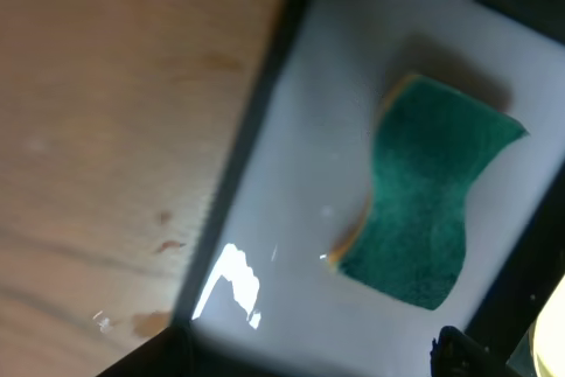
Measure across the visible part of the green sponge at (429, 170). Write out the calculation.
Real size ≈ 10.9 cm
Edges: (375, 287), (464, 96)
Size in the image = √((464 − 375)² + (287 − 96)²) = 211 px
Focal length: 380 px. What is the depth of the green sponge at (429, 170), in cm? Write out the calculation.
Distance from the camera = focal length × real size ÷ size in the image = 380 × 10.9 ÷ 211 = 19.6 cm
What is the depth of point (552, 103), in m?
0.21
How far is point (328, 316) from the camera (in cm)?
24.8
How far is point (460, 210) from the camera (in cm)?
20.7
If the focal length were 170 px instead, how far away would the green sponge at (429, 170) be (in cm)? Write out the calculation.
Distance from the camera = focal length × real size ÷ size in the image = 170 × 10.9 ÷ 211 = 8.8 cm
